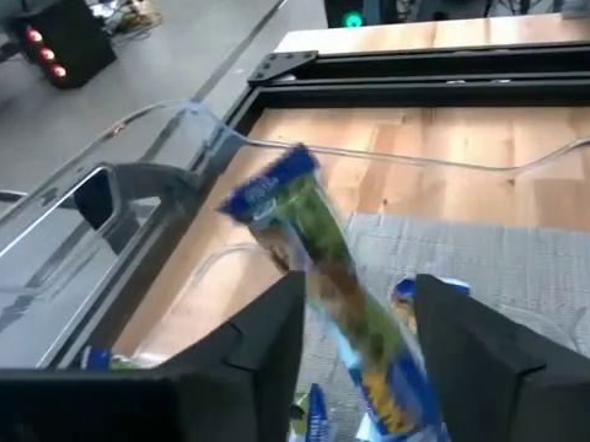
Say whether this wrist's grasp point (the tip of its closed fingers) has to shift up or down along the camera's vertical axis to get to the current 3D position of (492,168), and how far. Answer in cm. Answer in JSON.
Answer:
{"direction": "up", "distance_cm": 6.1}

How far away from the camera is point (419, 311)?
0.098 m

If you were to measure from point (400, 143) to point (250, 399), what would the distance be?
322mm

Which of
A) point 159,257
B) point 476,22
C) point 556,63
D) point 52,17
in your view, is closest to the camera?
point 159,257

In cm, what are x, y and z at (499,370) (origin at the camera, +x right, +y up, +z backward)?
(3.3, -2.4, -6.1)

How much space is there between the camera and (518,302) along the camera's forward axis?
214mm

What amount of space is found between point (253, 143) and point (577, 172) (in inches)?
11.12

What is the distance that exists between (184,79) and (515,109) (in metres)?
3.012

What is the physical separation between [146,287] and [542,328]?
0.259 m

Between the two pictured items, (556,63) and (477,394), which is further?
(556,63)

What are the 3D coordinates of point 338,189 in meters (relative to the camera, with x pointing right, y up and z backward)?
(0.036, 0.026, -0.323)

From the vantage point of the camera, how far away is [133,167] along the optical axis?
33.9 cm

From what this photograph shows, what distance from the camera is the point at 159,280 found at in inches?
11.90

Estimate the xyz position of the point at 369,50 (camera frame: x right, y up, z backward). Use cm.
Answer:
(8.3, 18.9, -43.6)

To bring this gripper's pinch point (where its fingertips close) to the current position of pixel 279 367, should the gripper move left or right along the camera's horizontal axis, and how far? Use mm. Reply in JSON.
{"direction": "left", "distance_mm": 23}

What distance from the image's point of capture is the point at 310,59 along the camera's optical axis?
453 millimetres

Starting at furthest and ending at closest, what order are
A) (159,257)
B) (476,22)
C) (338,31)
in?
(338,31) → (476,22) → (159,257)

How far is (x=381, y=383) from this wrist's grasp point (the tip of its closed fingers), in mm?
32

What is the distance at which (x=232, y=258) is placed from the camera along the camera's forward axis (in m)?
0.297

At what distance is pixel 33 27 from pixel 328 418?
349.9cm

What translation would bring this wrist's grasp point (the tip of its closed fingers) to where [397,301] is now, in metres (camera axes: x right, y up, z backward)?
(0.037, -0.025, -0.109)

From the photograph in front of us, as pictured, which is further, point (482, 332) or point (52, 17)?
point (52, 17)

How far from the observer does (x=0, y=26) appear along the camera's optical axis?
2.886 m

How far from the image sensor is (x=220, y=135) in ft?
1.290

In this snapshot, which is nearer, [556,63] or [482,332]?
[482,332]

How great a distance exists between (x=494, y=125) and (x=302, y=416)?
28.6 cm

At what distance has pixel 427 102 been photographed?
1.221 ft
